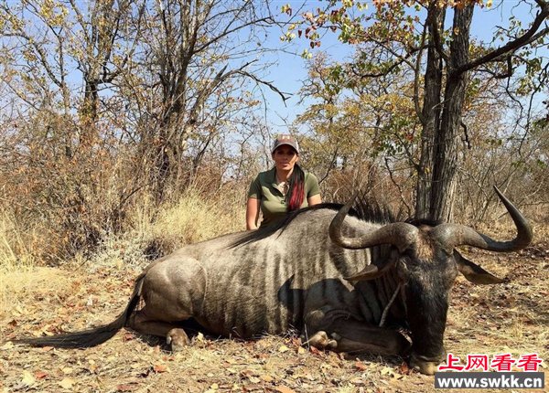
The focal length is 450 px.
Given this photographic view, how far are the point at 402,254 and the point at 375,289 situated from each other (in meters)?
0.56

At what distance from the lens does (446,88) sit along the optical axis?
643 cm

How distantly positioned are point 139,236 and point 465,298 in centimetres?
467

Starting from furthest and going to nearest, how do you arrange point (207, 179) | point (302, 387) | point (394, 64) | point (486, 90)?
1. point (486, 90)
2. point (207, 179)
3. point (394, 64)
4. point (302, 387)

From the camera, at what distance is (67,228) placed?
692cm

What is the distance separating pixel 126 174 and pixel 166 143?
1.42 metres

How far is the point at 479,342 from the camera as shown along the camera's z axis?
3.86 metres

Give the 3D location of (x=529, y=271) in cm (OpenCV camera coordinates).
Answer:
(370, 110, 655)

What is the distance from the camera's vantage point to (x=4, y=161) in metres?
7.88

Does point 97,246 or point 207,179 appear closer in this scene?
point 97,246

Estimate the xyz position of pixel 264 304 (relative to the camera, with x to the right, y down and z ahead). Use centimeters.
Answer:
(-9, 97, 402)

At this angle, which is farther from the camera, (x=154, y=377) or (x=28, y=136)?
(x=28, y=136)

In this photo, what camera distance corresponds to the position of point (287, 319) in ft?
13.0

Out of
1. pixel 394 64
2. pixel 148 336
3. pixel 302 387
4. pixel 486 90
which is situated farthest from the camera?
pixel 486 90

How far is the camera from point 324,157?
19.7 m

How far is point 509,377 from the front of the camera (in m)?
3.09

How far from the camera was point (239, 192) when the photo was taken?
11.0m

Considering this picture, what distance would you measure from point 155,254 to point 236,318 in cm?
330

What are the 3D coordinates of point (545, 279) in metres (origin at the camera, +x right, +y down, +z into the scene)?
(3.65, 1.11, 6.06)

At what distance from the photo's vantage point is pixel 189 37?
9.42m

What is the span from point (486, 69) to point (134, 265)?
6293mm

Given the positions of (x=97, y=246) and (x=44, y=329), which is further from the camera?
(x=97, y=246)

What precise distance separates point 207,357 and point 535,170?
1282cm
